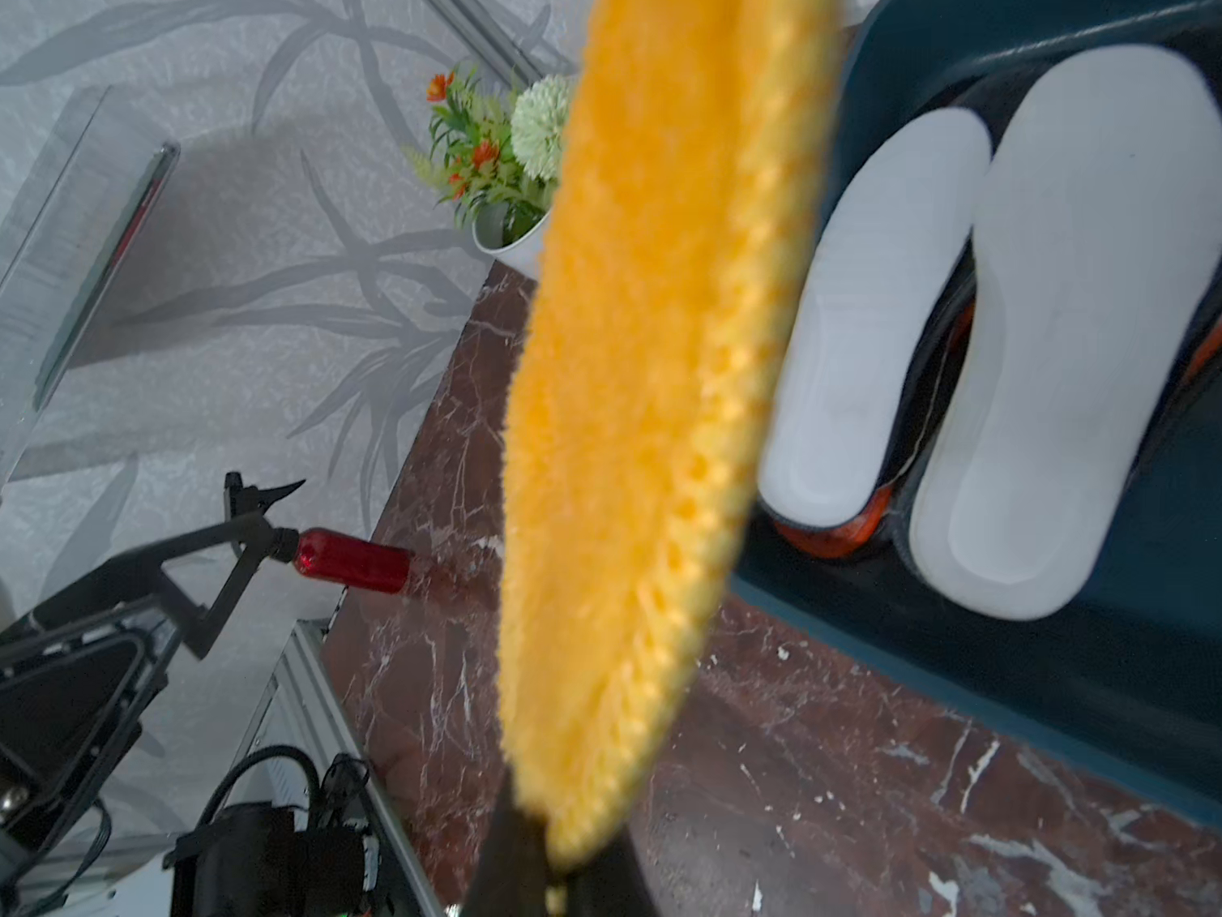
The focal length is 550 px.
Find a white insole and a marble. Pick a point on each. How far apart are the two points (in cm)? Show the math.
White insole: pixel (1112, 182), depth ≈ 23.0 cm
Marble: pixel (831, 797), depth ≈ 27.4 cm
Difference in the image plane ≈ 28.5 cm
Depth difference = 27.4 − 23.0 = 4.4 cm
Total distance = √(difference in the image plane² + depth difference²) = √(28.5² + 4.4²) = 28.8 cm
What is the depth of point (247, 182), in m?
0.58
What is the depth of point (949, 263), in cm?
26.9
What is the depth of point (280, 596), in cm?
70.3
